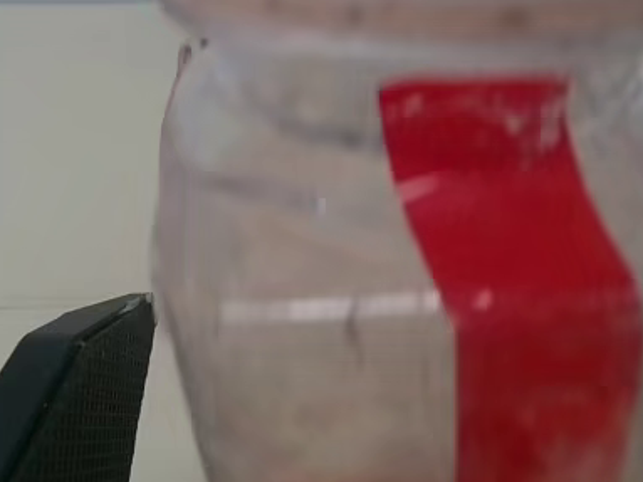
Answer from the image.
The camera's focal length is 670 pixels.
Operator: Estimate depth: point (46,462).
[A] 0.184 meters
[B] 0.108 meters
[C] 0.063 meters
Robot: [C]
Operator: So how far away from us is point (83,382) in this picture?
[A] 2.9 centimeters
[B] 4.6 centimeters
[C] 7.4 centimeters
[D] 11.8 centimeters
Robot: [C]
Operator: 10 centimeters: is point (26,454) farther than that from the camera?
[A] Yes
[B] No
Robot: [B]
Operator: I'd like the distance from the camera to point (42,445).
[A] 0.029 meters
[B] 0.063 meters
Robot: [B]
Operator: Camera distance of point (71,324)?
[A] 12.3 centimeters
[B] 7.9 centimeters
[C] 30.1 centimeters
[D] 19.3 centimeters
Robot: [B]
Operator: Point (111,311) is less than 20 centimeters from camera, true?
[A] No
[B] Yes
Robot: [B]
